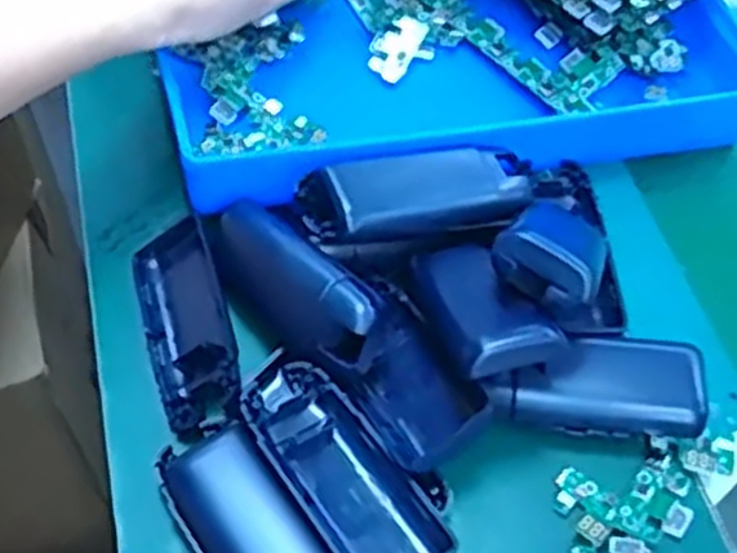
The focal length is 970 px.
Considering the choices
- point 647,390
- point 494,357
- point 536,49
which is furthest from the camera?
point 536,49

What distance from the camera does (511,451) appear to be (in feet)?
1.429

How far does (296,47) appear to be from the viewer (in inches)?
21.40

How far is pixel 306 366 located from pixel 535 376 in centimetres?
9.9

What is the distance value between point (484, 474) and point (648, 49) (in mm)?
277

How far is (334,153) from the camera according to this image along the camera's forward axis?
0.463m

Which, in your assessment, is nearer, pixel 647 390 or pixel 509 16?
pixel 647 390

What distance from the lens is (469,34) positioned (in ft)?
1.848

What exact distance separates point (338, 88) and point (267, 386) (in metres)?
0.184

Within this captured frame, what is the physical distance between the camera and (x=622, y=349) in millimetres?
437

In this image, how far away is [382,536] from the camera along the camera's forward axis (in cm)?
38.8

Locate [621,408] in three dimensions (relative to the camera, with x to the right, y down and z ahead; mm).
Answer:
(108, 57, 423)

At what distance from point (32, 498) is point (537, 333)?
35.69 inches

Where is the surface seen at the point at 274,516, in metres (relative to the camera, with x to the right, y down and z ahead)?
(-0.038, 0.096, 0.384)

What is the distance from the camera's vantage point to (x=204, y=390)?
43.1 cm

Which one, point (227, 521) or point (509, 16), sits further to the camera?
point (509, 16)

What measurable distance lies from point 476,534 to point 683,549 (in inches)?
3.29

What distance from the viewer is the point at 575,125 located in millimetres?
502

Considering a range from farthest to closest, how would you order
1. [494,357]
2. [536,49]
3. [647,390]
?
[536,49] → [647,390] → [494,357]

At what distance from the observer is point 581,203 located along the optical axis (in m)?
0.507

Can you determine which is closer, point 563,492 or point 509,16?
point 563,492

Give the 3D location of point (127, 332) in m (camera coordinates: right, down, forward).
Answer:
(-0.119, 0.028, 0.467)

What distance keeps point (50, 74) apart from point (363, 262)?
0.554 ft
